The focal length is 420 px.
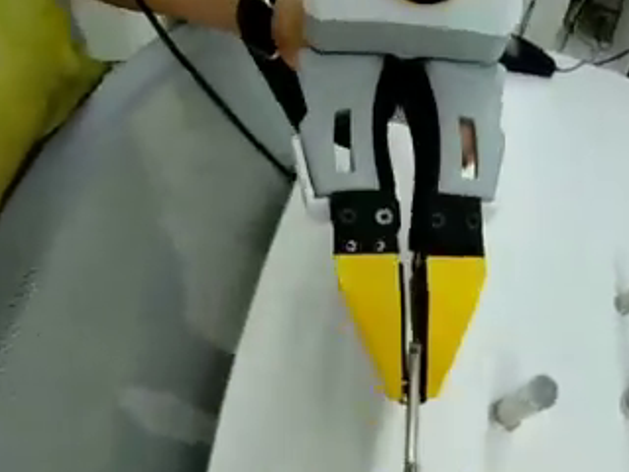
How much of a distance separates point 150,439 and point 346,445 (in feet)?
0.442

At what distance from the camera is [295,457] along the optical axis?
0.238 meters

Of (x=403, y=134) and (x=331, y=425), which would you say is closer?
(x=331, y=425)

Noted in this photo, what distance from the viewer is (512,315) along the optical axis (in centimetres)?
27.8

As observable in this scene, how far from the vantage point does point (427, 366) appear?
0.122 metres

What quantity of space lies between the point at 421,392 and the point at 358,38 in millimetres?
128

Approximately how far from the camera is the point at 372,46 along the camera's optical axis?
14.7 centimetres

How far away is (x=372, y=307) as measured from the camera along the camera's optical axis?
0.413ft

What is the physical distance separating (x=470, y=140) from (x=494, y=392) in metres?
0.187

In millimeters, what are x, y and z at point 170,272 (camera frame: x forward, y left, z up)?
(280, 102, -22)

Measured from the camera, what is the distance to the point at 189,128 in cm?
29.0

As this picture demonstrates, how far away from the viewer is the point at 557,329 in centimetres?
26.7

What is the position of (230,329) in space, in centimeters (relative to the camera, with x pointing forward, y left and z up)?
(32.9, 6.9, -7.3)

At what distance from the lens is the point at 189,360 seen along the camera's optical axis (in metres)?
0.289

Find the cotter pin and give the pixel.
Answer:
(409, 431)

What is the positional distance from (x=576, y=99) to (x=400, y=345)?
0.465m

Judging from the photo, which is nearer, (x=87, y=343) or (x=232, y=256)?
(x=87, y=343)

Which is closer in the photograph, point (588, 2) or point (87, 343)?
point (87, 343)
